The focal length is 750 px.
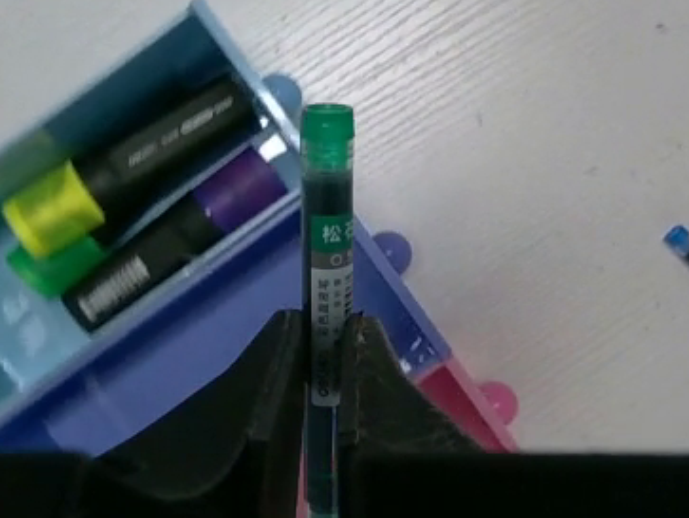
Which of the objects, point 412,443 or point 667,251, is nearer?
point 412,443

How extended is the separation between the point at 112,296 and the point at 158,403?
0.053 metres

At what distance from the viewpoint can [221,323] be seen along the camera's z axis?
330 mm

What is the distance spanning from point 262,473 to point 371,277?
24.7cm

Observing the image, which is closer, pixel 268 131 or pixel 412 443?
pixel 412 443

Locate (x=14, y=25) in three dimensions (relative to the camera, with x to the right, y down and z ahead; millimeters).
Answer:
(-145, -102, 325)

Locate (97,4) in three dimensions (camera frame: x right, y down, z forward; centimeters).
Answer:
(-10.8, -11.1, 32.4)

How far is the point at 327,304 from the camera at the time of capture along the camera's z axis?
14.0 cm

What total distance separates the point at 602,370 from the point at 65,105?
25.0 centimetres

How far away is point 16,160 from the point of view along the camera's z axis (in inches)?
10.66

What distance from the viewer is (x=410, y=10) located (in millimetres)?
326

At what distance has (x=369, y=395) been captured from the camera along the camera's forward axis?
0.327ft

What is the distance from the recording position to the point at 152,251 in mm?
311

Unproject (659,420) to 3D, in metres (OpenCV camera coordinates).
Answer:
(0.144, 0.073, 0.337)

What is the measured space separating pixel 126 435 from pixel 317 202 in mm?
236

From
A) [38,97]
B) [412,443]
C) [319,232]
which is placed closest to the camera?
[412,443]

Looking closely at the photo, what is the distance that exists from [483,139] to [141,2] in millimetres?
162

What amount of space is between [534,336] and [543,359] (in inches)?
0.44

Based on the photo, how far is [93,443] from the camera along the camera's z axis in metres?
0.332

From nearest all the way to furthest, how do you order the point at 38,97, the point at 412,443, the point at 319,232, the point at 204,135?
the point at 412,443
the point at 319,232
the point at 204,135
the point at 38,97

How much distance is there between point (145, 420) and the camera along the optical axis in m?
0.332

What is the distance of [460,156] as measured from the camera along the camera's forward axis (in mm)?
330

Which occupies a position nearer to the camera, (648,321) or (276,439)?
(276,439)
